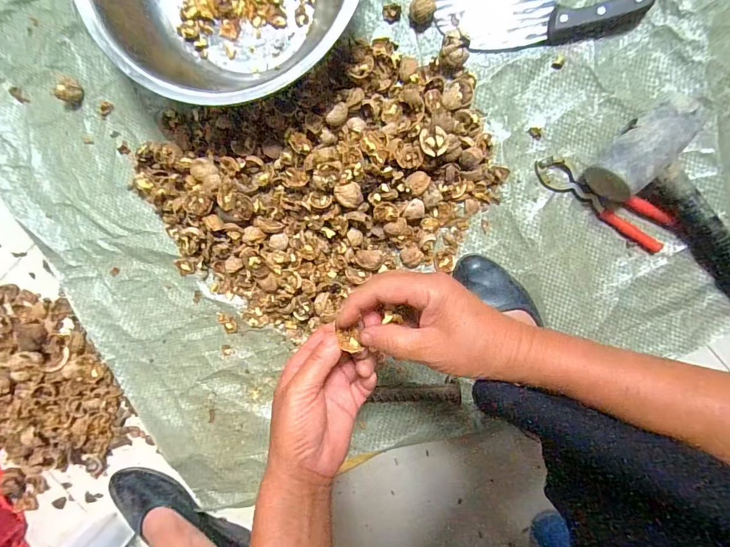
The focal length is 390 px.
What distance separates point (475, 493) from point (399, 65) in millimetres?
563

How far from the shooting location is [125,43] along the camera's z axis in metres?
0.43

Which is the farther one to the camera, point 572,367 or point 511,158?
point 511,158

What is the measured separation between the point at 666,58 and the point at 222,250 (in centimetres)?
58.2

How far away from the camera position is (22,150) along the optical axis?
512mm

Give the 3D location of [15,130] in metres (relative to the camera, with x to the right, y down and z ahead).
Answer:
(-0.474, -0.195, 0.510)

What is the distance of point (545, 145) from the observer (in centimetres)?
48.1

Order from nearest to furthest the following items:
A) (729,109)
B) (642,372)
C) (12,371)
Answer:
(642,372), (729,109), (12,371)

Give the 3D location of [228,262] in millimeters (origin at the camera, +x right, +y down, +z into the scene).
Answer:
(-177, -14, 498)

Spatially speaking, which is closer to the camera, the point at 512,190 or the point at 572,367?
the point at 572,367

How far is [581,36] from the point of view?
45.8 centimetres

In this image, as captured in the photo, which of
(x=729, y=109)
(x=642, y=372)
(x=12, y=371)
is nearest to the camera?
(x=642, y=372)

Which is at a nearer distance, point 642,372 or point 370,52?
point 642,372

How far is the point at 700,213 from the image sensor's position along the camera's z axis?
1.470 ft

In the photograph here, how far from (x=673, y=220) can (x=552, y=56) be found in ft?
0.79

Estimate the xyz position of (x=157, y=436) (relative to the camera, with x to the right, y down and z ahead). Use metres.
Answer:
(-0.290, 0.227, 0.540)

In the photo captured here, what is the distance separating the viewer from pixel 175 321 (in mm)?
530

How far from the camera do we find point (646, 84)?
47.3 cm

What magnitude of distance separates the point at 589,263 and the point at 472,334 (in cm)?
32.0

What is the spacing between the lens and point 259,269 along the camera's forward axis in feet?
1.57

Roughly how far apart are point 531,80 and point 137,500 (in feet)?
2.48

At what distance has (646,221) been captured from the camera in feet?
1.59

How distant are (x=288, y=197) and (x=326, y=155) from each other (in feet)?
0.23
